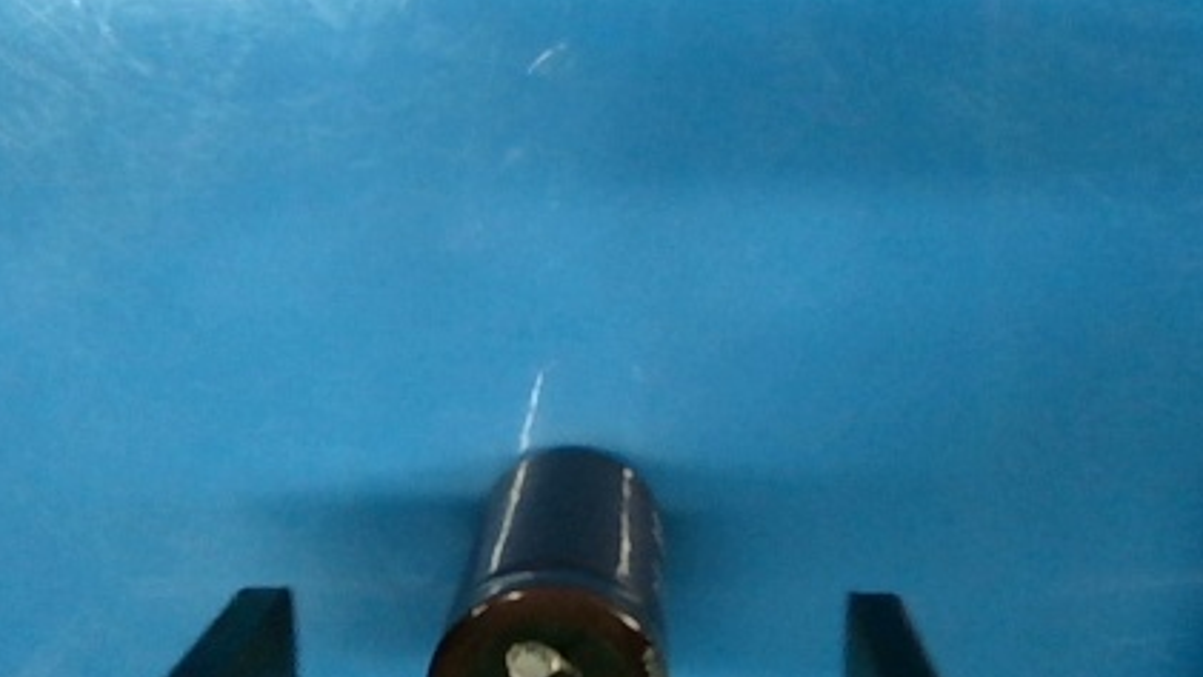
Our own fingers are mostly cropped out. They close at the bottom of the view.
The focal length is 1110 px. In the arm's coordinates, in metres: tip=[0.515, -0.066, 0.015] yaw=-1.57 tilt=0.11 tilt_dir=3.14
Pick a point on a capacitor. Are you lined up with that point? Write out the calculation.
Capacitor: pixel (550, 667)
Spot straight below the gripper: (568, 670)
Offset right in the picture ≈ 0.000 m
Offset up in the picture ≈ 0.017 m
Picture right, in the arm's axes = (cos(yaw), sin(yaw)) = (cos(-1.57), sin(-1.57)) = (0.001, -1.000)
Picture up, in the arm's axes = (-sin(yaw), cos(yaw)) = (1.000, 0.001)
Move = offset right · picture right + offset up · picture up = 0.000 · (0.001, -1.000) + 0.017 · (1.000, 0.001) = (0.017, 0.000) m
Goal = tip + move = (0.515, -0.066) + (0.017, 0.000) = (0.532, -0.066) m
Distance to move = √(0.017² + 0.000²) = 0.017 m
Lined up (within 0.02 m)? 0.017 < 0.02, so yes
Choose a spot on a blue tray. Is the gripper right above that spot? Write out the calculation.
Blue tray: pixel (301, 81)
Spot straight below the gripper: (568, 670)
Offset right in the picture ≈ -0.038 m
Offset up in the picture ≈ 0.086 m
Picture right, in the arm's axes = (cos(yaw), sin(yaw)) = (cos(-1.57), sin(-1.57)) = (0.001, -1.000)
Picture up, in the arm's axes = (-sin(yaw), cos(yaw)) = (1.000, 0.001)
Move = offset right · picture right + offset up · picture up = -0.038 · (0.001, -1.000) + 0.086 · (1.000, 0.001) = (0.086, 0.038) m
Goal = tip + move = (0.515, -0.066) + (0.086, 0.038) = (0.601, -0.028) m
Distance to move = √(0.086² + 0.038²) = 0.094 m
Lined up (within 0.02 m)? 0.094 ≥ 0.02, so no
